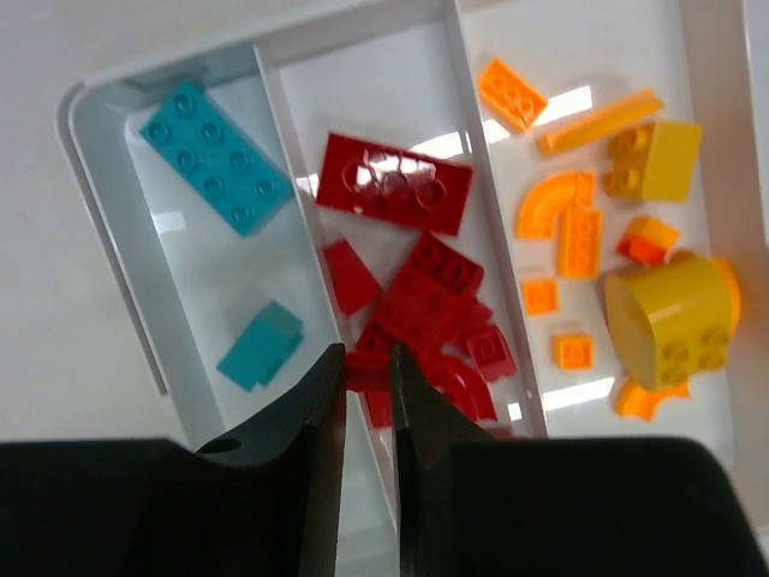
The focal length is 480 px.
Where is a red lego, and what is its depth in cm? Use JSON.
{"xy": [393, 185], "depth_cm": 20.1}
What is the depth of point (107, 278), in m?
0.242
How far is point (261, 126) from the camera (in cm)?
21.9
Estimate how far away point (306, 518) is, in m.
0.068
